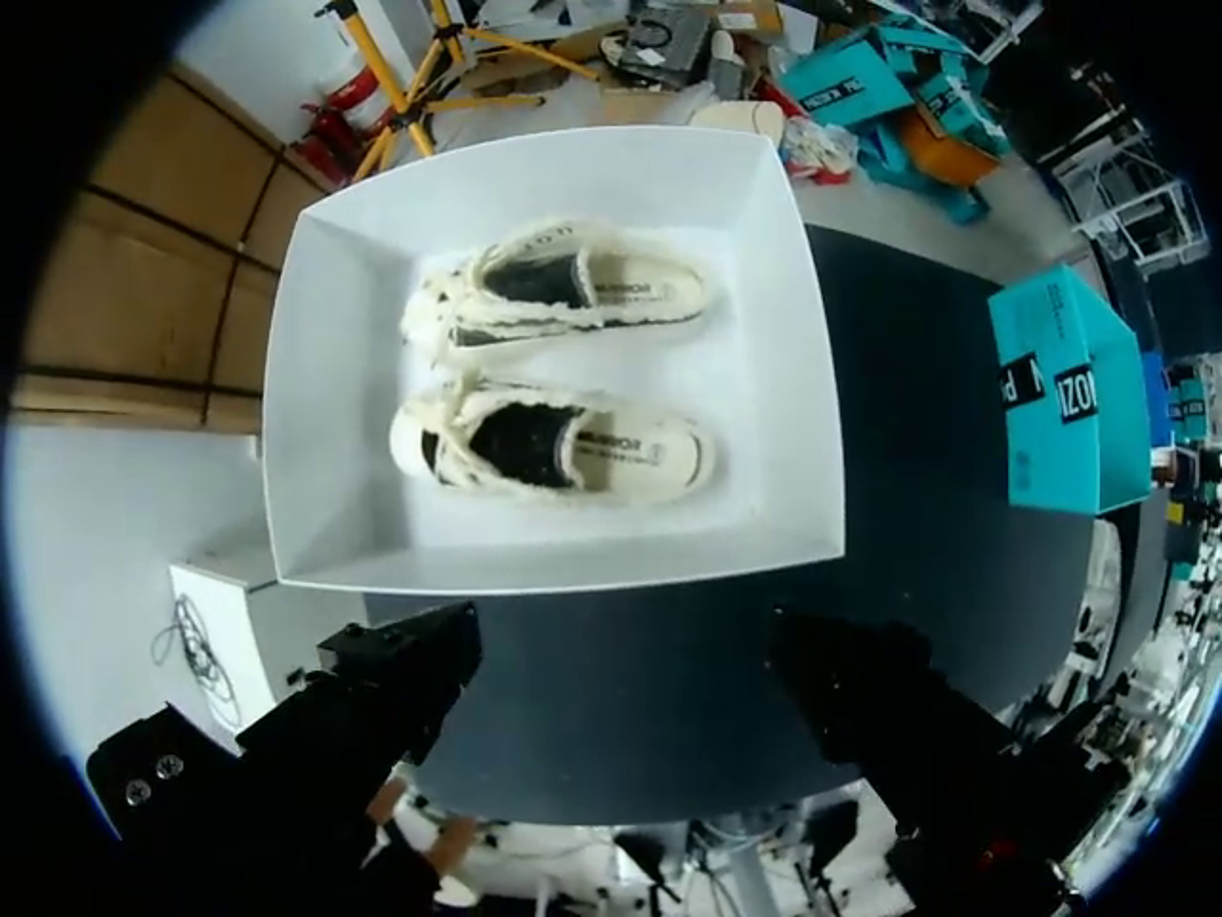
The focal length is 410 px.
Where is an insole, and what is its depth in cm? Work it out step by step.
Position in the image: (631, 457)
Edge pixels: (630, 498), (644, 421)
Size in pixels = sqrt((644 - 630)^2 + (498 - 421)^2) = 78 px
Actual size: about 6.1 cm
Depth = focal length * actual size / size in pixels = 410 * 6.1 / 78 = 32.1 cm
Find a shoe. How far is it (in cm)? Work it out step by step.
Position in the image: (499, 438)
Edge pixels: (544, 499), (560, 390)
Size in pixels = sqrt((560 - 544)^2 + (499 - 390)^2) = 110 px
Actual size: about 8.0 cm
Depth = focal length * actual size / size in pixels = 410 * 8.0 / 110 = 29.8 cm
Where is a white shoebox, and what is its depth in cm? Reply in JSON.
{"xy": [749, 373], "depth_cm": 34.0}
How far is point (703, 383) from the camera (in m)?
0.341
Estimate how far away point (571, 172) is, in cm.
24.3
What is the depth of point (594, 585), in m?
0.206
